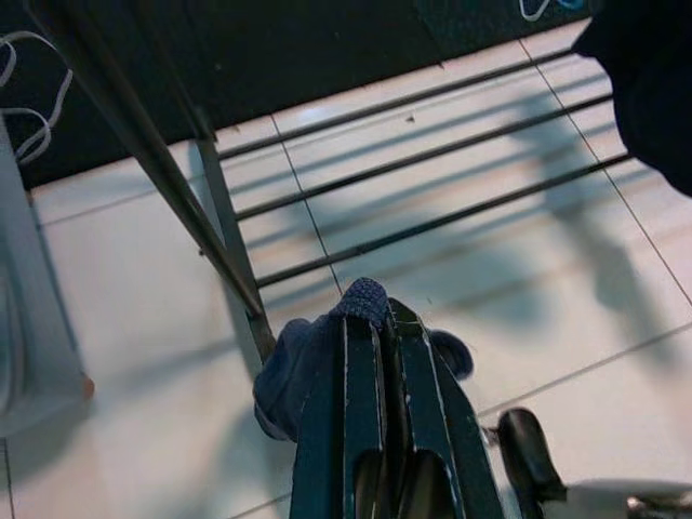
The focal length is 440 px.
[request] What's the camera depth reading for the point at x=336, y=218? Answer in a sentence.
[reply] The point at x=336, y=218 has a depth from the camera of 77.8 cm.
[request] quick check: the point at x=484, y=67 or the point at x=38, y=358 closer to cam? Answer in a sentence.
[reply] Between the point at x=484, y=67 and the point at x=38, y=358, the one closer to the camera is the point at x=38, y=358.
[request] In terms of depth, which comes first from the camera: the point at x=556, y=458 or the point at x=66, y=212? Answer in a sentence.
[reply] In the depth comparison of the point at x=556, y=458 and the point at x=66, y=212, the closer one is the point at x=556, y=458.
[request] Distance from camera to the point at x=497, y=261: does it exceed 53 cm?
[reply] Yes.
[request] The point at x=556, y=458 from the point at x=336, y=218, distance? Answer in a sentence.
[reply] The actual distance between the point at x=556, y=458 and the point at x=336, y=218 is close to 51.3 cm.
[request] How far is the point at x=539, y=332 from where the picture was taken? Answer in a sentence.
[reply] The point at x=539, y=332 is at a depth of 71.9 cm.
